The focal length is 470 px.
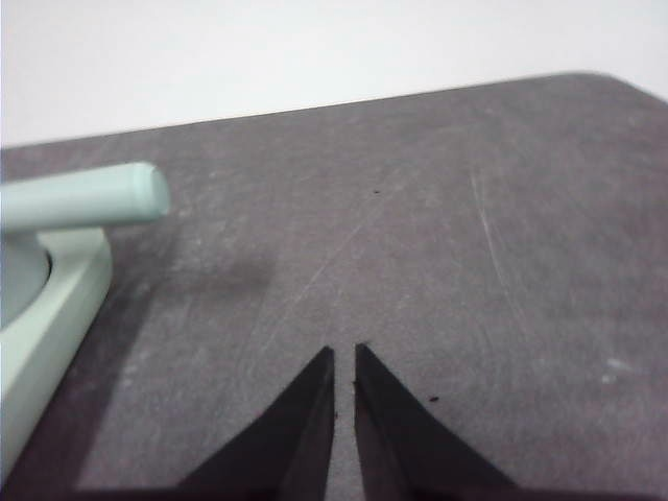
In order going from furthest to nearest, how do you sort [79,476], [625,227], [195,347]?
[625,227]
[195,347]
[79,476]

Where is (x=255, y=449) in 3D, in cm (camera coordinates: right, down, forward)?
(-1.4, 3.2, 7.5)

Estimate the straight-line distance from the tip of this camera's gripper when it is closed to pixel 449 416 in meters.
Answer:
0.146

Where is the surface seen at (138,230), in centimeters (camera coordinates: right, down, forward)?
(-18.9, -1.7, 43.9)

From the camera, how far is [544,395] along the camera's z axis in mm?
252

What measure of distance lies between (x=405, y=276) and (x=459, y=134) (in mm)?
282

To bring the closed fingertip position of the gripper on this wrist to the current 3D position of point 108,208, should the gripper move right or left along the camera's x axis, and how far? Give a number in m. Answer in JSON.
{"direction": "left", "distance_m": 0.118}

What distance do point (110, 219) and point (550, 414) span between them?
0.246 m

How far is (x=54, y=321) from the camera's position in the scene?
0.255m

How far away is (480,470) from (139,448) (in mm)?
227

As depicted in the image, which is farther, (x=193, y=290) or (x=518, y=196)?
(x=518, y=196)

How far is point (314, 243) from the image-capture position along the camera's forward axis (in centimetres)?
39.4

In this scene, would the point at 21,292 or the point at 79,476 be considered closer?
the point at 79,476

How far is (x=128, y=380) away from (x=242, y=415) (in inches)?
3.15

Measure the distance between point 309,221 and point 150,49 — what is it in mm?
405

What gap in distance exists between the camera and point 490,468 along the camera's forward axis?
0.070 m

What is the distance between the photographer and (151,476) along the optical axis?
9.11 inches

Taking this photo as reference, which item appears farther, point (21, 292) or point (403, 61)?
point (403, 61)

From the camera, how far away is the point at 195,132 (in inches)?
25.76

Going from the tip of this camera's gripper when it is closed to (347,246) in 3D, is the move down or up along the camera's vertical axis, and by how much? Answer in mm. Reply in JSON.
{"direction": "up", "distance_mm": 31}

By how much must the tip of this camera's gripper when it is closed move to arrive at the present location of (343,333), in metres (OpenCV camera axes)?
(0.000, 0.025, 0.180)

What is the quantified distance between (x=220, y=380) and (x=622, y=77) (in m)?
0.735

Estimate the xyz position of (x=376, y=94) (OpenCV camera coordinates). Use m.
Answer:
(0.050, -0.229, 0.699)

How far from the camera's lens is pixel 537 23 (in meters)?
0.663

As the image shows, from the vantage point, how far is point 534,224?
386 mm

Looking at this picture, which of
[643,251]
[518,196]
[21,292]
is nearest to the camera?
[21,292]

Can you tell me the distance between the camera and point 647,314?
0.294m
